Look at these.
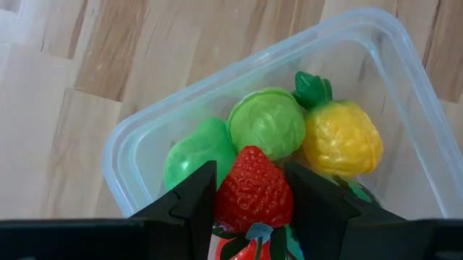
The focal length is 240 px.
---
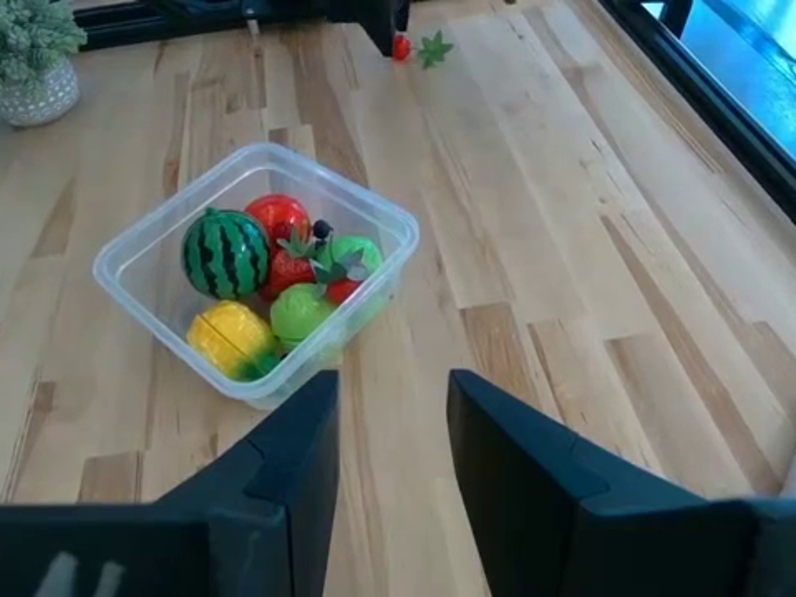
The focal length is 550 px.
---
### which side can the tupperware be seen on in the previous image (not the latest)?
Right.

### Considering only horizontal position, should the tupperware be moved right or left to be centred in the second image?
Right.

